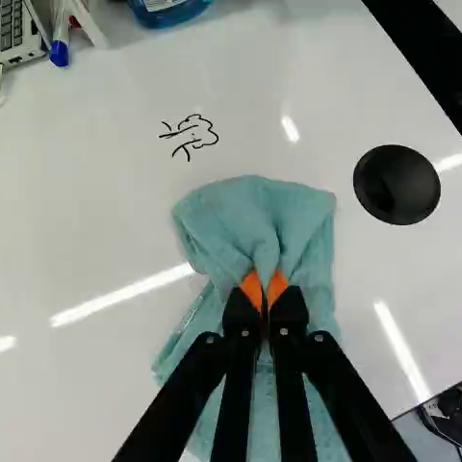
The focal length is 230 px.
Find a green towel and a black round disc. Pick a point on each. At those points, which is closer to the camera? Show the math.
Green towel: at (255, 217), depth ≈ 19.8 cm
Black round disc: at (396, 186), depth ≈ 23.8 cm
Comparison: 19.8 < 23.8
Closer to the camera: green towel
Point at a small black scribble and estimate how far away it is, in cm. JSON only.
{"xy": [192, 135], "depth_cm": 25.5}
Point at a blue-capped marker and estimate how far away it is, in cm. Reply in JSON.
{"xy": [61, 38], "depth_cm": 27.3}
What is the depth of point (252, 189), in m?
0.21
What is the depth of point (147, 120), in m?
0.26
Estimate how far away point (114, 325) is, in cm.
20.9
